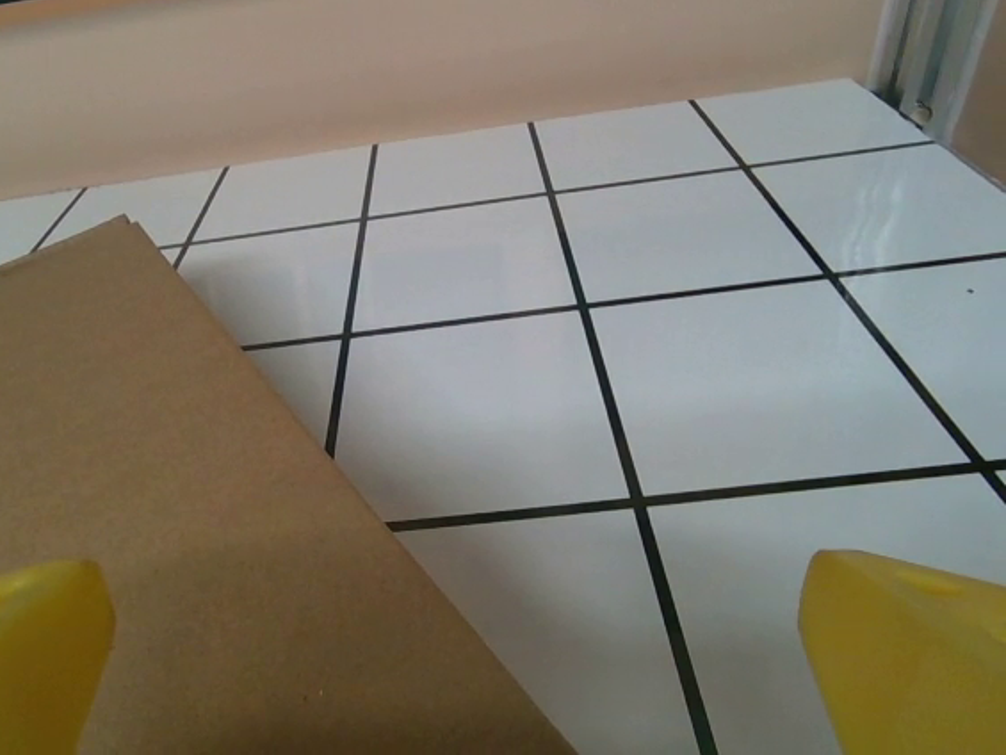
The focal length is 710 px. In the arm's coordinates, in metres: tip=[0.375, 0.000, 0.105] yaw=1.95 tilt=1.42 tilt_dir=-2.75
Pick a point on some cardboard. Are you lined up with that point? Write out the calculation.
Cardboard: at (66, 408)
Where the gripper would land if lowered straight down: (487, 746)
Offset right in the image: about -0.117 m
Offset up in the image: about 0.099 m
Image right, in the arm's axes = (cos(yaw), sin(yaw)) = (cos(1.95), sin(1.95)) = (-0.370, 0.929)
Image up, in the arm's axes = (-sin(yaw), cos(yaw)) = (-0.929, -0.370)
Move = offset right * image right + offset up * image up = -0.117 * (-0.370, 0.929) + 0.099 * (-0.929, -0.370) = (-0.049, -0.145) m
Target = tip + move = (0.375, 0.000) + (-0.049, -0.145) = (0.326, -0.145) m
Length of the move = sqrt((-0.049)^2 + (-0.145)^2) = 0.153 m
Lined up (within 0.02 m)? 0.153 >= 0.02, so no
